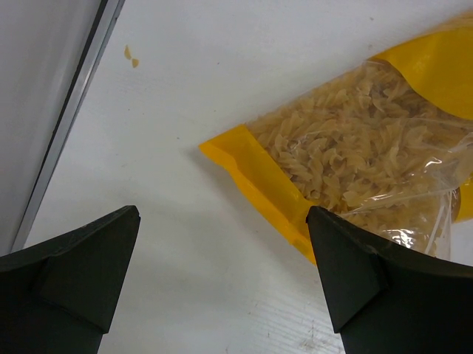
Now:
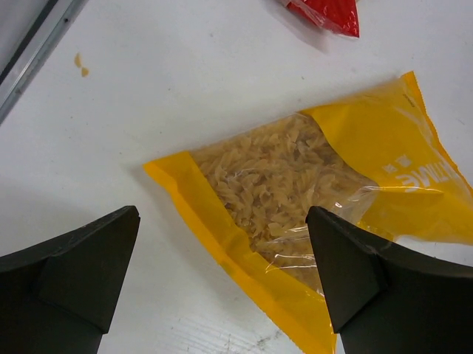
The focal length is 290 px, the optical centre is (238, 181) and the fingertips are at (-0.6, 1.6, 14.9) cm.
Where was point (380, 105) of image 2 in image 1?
out of view
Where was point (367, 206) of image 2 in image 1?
out of view
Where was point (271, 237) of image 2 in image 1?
[349, 209]
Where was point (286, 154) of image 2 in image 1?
[358, 111]
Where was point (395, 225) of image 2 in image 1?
out of view
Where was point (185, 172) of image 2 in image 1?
[243, 147]
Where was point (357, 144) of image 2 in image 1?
[455, 82]
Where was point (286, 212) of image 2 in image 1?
[365, 178]
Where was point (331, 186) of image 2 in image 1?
[424, 140]
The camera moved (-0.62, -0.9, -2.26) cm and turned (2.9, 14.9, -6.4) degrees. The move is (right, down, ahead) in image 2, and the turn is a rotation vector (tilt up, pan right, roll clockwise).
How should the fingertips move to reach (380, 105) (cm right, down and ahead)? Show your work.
Same point in image 1: out of view, so can't triangulate
Depth ~ 25.1 cm
Right of the camera ~ 12.4 cm
Down from the camera ~ -6.7 cm
From the fingertips = (right, down, depth) - fingertips = (12.4, -6.7, 25.1) - (-0.6, 1.6, 14.9) = (13.0, -8.3, 10.2) cm
Would closing now pinch that exact spot? no
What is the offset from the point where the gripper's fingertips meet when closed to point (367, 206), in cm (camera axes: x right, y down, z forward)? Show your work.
Same point in image 1: out of view, so can't triangulate
Depth ~ 21.2 cm
Right of the camera = (x - centre x) * depth / focal length = (367 - 238) * 21.2 / 290 = 9.4 cm
Down from the camera = (y - centre y) * depth / focal length = (206 - 181) * 21.2 / 290 = 1.8 cm
From the fingertips = (right, down, depth) - fingertips = (9.4, 1.8, 21.2) - (-0.6, 1.6, 14.9) = (10.0, 0.2, 6.3) cm
Would closing now pinch that exact spot? no
